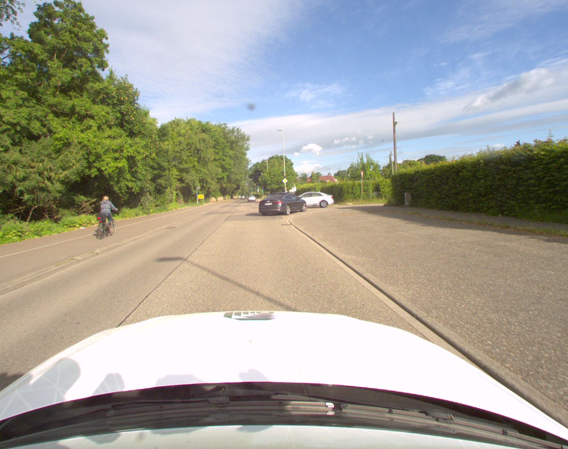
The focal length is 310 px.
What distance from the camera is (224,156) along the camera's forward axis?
229ft

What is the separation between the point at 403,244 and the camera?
8347 millimetres

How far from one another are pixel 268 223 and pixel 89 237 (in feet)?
26.9

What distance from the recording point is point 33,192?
14769mm

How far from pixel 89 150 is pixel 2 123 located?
3773 millimetres

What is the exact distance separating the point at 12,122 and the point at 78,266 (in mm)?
10462

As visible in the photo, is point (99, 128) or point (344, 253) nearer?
point (344, 253)

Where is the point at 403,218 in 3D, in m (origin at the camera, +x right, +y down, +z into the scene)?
(4.84, -0.30, 13.68)

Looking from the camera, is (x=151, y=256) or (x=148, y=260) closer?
(x=148, y=260)

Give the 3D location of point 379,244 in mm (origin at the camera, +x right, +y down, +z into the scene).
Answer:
(2429, 475, 8628)

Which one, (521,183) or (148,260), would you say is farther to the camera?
(521,183)

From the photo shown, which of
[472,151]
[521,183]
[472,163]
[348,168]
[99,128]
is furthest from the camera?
[348,168]

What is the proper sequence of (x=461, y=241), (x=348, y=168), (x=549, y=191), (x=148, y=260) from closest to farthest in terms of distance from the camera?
1. (x=148, y=260)
2. (x=461, y=241)
3. (x=549, y=191)
4. (x=348, y=168)

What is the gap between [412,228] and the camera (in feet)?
35.5

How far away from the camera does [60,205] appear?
16.7 m

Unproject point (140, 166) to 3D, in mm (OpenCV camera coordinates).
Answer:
(-10319, -4057, 20721)

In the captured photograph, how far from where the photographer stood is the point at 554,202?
10.1 m

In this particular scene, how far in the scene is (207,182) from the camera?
5234cm

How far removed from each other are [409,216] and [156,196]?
25274mm

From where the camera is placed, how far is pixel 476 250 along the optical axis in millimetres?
7324

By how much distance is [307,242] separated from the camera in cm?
965

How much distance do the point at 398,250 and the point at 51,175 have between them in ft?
50.5

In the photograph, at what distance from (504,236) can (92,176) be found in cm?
1808
